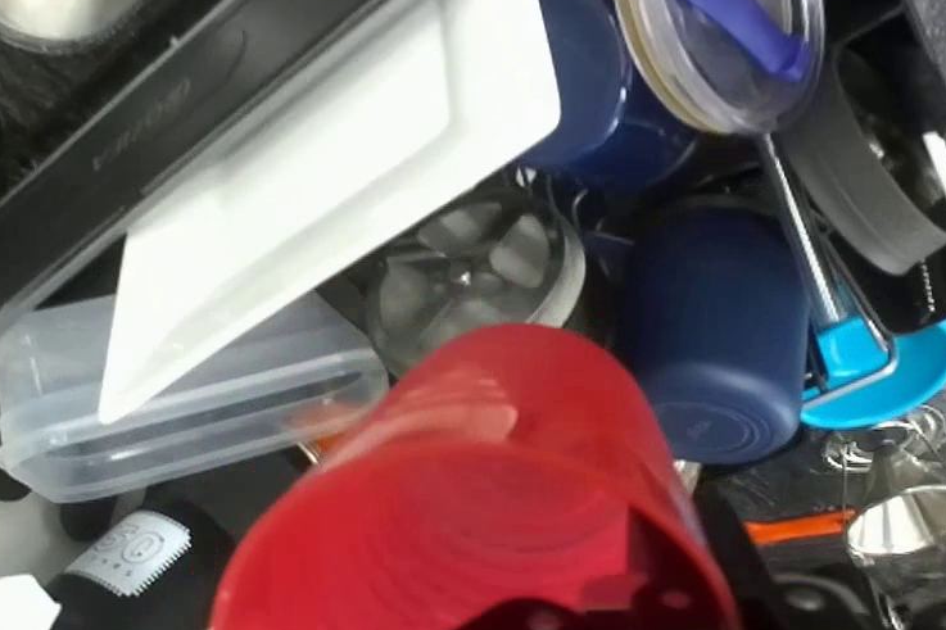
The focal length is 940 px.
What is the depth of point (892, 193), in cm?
29.8
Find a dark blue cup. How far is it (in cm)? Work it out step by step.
Location: (713, 298)
Edge pixels: (699, 461), (726, 208)
Size in the image = √((726 − 699)² + (461 − 208)²) = 254 px
Actual size ≈ 12.0 cm
Depth = focal length × actual size ÷ size in the image = 940 × 12.0 ÷ 254 = 44.4 cm
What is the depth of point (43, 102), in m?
0.488
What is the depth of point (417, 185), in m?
0.266
